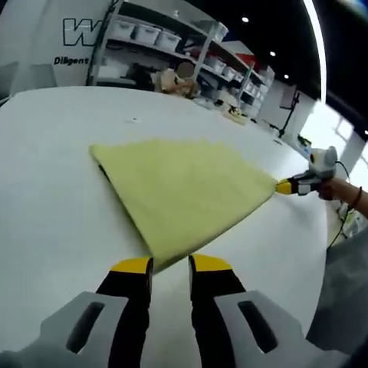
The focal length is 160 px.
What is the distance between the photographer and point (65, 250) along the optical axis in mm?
110

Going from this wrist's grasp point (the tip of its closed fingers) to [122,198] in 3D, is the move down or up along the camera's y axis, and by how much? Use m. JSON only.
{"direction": "up", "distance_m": 0.033}

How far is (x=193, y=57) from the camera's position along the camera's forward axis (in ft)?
6.75

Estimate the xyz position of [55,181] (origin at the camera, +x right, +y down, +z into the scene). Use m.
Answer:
(-0.167, -0.004, 0.163)

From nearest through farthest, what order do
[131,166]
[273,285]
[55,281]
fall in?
[55,281] < [273,285] < [131,166]

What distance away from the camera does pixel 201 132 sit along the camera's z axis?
52.4cm

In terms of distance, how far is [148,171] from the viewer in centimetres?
23.9

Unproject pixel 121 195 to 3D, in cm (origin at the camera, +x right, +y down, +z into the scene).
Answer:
(-7.4, 1.3, 18.2)

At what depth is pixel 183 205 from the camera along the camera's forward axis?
0.21 meters

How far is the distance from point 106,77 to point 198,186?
1.97 m

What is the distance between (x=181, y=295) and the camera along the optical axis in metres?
0.12

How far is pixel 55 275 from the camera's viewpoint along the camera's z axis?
8.9 centimetres

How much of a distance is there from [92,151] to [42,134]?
0.14 metres

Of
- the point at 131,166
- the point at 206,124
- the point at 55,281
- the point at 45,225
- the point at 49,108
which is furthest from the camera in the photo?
the point at 206,124

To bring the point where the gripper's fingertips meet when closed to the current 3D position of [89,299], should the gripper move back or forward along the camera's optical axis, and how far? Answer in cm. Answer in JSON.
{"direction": "back", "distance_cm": 7.4}

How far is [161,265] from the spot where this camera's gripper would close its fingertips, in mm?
35

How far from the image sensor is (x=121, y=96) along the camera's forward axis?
624 mm

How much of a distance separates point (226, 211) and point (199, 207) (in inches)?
1.87

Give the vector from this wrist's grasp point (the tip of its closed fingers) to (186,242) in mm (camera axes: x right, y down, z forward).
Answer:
(16, 13, 45)

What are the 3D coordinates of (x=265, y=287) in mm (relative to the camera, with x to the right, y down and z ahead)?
(103, 126, 153)

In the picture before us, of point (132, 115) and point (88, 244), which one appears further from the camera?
point (132, 115)

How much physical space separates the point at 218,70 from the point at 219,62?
16.1cm

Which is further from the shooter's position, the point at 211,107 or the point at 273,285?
the point at 211,107

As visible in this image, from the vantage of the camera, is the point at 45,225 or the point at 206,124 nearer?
the point at 45,225

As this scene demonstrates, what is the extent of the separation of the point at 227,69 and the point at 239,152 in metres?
3.02

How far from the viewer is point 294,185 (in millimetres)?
334

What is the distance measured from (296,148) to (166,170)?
137.55 inches
